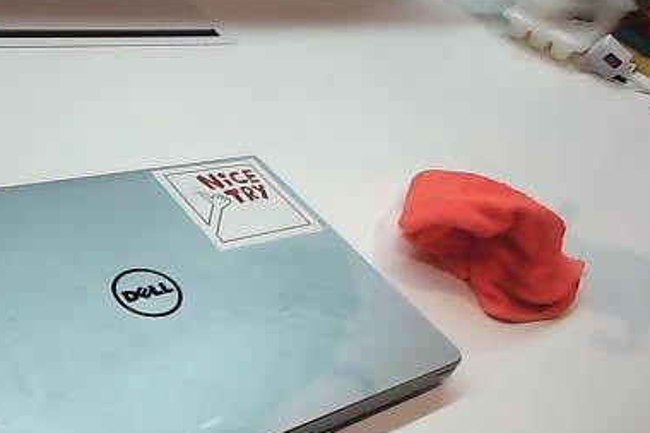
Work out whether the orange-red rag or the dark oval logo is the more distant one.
the orange-red rag

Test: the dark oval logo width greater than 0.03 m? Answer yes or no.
yes

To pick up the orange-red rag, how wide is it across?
~0.076 m

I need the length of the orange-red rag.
~0.149 m

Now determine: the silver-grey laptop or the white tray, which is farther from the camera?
the white tray

